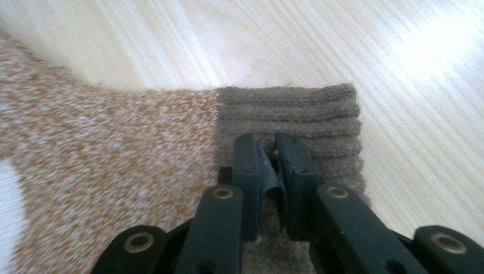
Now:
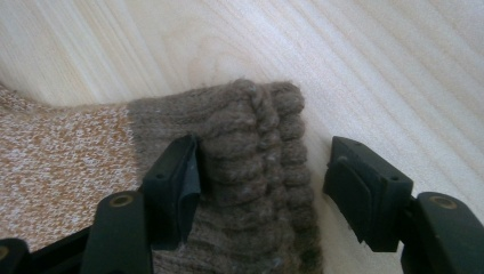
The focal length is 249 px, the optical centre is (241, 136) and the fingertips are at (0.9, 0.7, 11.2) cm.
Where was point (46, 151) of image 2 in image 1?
[120, 122]
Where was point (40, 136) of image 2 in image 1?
[114, 108]
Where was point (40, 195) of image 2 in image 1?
[105, 165]
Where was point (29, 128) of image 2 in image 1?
[99, 99]
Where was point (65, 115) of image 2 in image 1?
[143, 93]
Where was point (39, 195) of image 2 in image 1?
[103, 165]
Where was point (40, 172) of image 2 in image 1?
[110, 142]
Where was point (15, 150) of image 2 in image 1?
[81, 117]
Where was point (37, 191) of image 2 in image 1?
[101, 160]
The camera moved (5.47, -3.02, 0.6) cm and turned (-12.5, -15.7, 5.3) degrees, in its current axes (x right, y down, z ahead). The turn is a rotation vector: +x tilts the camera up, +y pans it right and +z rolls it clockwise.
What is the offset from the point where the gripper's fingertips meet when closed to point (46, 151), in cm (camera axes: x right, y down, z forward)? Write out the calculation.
Same point in image 1: (120, 122)
Lens distortion: small
Without the rotation = (120, 122) rotated by (12.5, 15.7, -5.3) degrees = (191, 77)
Parallax in x = 191 - 46 = 145 px
Pixels from centre = 191 - 241 = -50 px
Depth = (focal length * move right - pixels from centre * move ahead) / parallax = (249 * 5.47 - (-50) * 0.6) / 145 = (1362.03 - (-30)) / 145 = 1392.03 / 145 = 9.6 cm
Right of the camera = (x - centre x) * depth / focal length = (46 - 241) * 9.6 / 249 = -7.5 cm
Down from the camera = (y - centre y) * depth / focal length = (151 - 136) * 9.6 / 249 = 0.6 cm
Offset = (right, down, depth) - fingertips = (-7.5, 0.6, 9.6) - (0.9, 0.7, 11.2) = (-8.4, -0.1, -1.6) cm
Would the fingertips close on that exact spot? no
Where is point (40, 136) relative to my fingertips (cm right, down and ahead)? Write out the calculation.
Same point in image 1: (114, 108)
Lens distortion: small
Without the rotation = (114, 108) rotated by (12.5, 15.7, -5.3) degrees = (184, 64)
Parallax in x = 184 - 40 = 144 px
Pixels from centre = 184 - 241 = -57 px
Depth = (focal length * move right - pixels from centre * move ahead) / parallax = (249 * 5.47 - (-57) * 0.6) / 144 = (1362.03 - (-34.2)) / 144 = 1396.23 / 144 = 9.7 cm
Right of the camera = (x - centre x) * depth / focal length = (40 - 241) * 9.7 / 249 = -7.8 cm
Down from the camera = (y - centre y) * depth / focal length = (136 - 136) * 9.7 / 249 = 0.0 cm
Offset = (right, down, depth) - fingertips = (-7.8, 0.0, 9.7) - (0.9, 0.7, 11.2) = (-8.7, -0.7, -1.5) cm
Would the fingertips close on that exact spot? no
